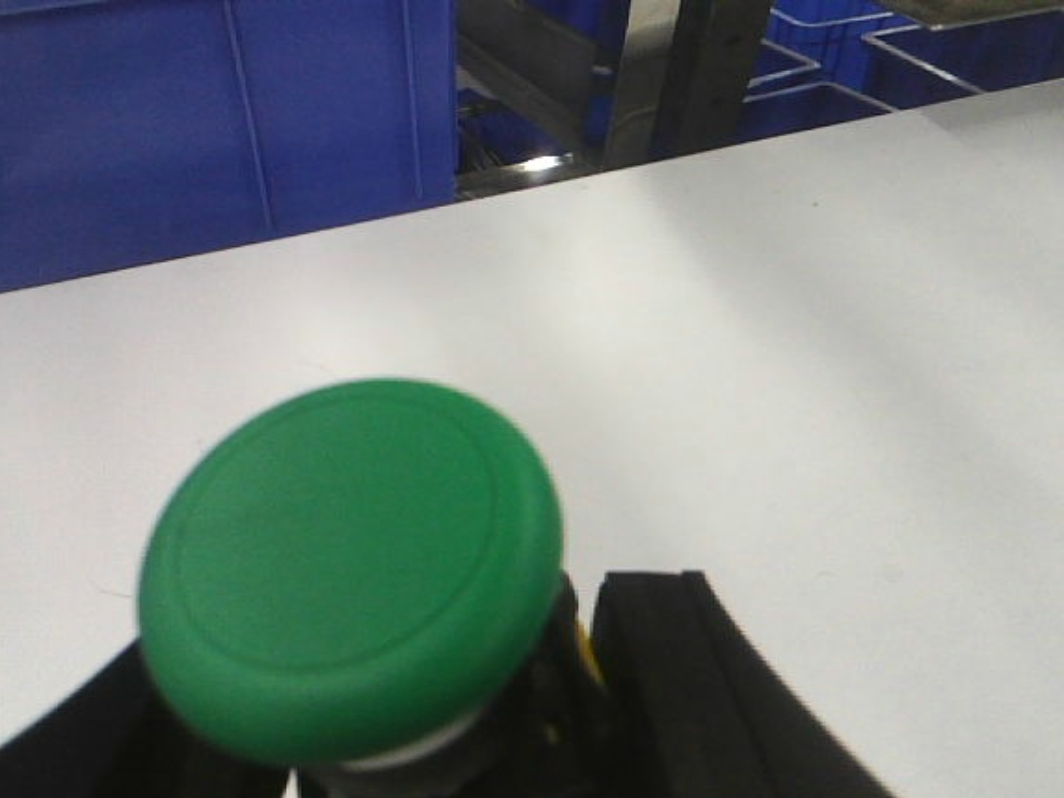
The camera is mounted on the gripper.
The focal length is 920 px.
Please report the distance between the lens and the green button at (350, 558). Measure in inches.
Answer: Around 3.0 in.
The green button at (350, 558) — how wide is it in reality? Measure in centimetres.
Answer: Around 3.7 cm.
